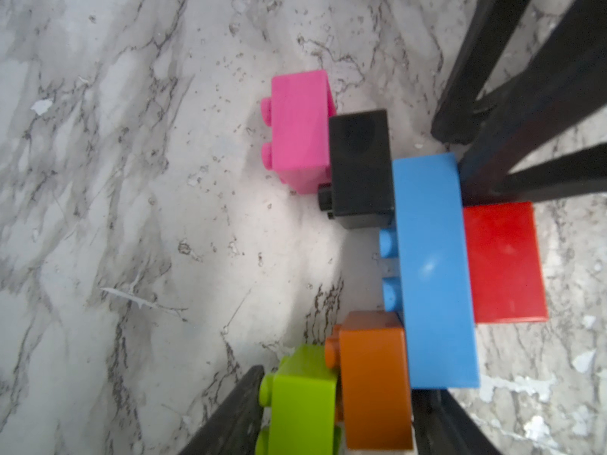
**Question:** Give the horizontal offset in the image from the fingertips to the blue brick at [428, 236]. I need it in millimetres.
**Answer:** Something like 27 millimetres to the right.

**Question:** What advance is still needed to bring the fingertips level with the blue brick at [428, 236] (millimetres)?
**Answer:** Close to 5 millimetres.

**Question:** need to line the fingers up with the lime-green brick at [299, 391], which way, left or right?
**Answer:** Left, judging by the image.

